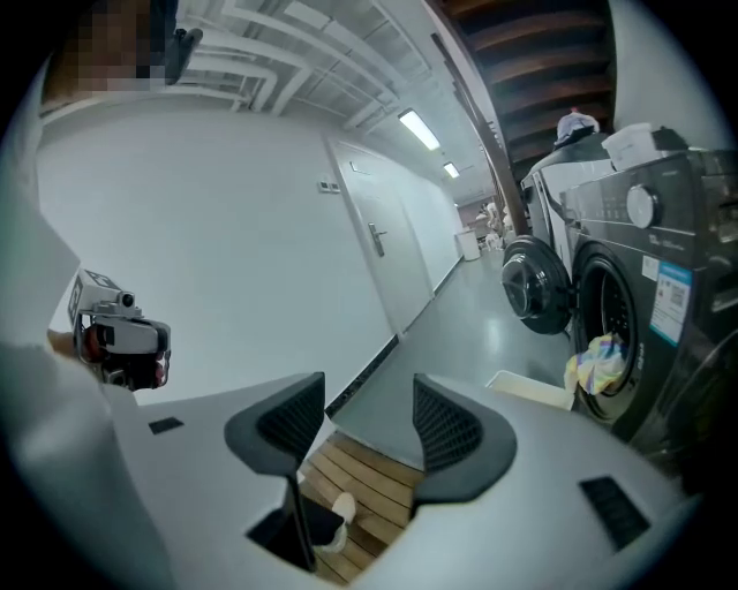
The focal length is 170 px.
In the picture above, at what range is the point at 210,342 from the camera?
2.006ft

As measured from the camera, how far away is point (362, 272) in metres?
1.416

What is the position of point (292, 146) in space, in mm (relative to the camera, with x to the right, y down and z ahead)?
(-596, -1120, 1039)

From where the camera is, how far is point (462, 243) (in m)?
4.072

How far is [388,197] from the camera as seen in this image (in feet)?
6.329

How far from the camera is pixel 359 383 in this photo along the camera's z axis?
1.181 meters

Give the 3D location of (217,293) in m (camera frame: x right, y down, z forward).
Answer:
(-0.721, 0.006, 0.666)

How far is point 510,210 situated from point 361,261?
1607 millimetres

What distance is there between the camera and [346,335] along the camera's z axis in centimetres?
119.1

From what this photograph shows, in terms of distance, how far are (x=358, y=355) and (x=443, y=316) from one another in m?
1.076

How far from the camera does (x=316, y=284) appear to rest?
108.0cm

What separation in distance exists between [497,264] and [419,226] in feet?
5.803

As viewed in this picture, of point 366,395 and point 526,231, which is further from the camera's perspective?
point 526,231

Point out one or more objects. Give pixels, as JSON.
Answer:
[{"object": "machine", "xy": [653, 299]}]

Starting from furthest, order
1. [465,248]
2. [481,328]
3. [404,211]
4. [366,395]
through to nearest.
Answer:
[465,248] → [404,211] → [481,328] → [366,395]

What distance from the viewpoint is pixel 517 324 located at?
1.120 meters

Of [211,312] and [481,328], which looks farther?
[481,328]

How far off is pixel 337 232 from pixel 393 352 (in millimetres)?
1123
